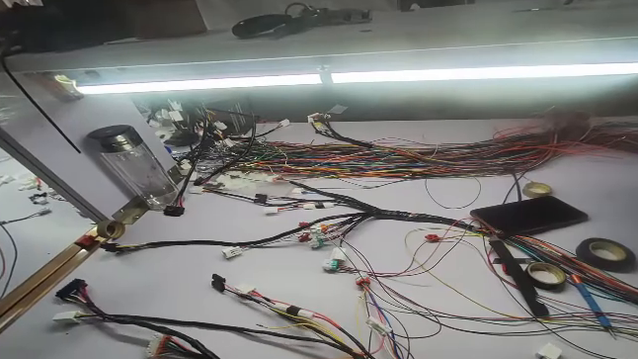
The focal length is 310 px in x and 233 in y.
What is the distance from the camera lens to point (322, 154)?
0.734 metres

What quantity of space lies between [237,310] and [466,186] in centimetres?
47.6

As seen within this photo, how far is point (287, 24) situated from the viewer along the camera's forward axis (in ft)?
1.119

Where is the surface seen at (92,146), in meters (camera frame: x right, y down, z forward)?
(-0.367, -0.068, 0.555)

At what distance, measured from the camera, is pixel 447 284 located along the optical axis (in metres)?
0.379

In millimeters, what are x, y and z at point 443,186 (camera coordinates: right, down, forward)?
(240, 18, 584)

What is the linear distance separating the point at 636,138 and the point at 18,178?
145.7 centimetres

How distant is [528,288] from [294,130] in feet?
2.591

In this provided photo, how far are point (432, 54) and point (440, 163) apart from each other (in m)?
0.406

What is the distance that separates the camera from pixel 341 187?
62.4 centimetres

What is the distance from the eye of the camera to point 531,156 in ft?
2.069

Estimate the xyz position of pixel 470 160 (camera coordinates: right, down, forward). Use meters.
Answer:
(0.323, -0.052, 0.647)

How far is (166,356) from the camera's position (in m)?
0.345

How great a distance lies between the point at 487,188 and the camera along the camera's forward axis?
56.4 centimetres

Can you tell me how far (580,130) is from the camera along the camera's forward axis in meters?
0.686

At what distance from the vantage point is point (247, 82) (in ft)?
1.070
